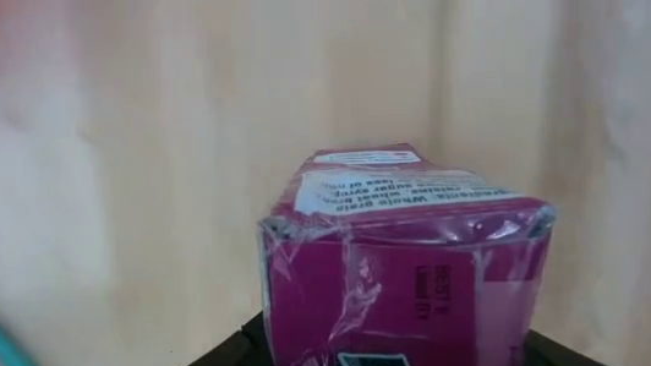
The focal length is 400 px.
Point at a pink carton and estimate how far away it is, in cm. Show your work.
Pixel: (409, 282)
Endpoints: (262, 292), (536, 292)
Size in pixels = 536 − 262 = 274 px
Real size ≈ 4.1 cm
Depth = focal length × real size ÷ size in pixels = 400 × 4.1 ÷ 274 = 6.0 cm
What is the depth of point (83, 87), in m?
0.218
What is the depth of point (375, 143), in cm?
19.0
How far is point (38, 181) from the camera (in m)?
0.246
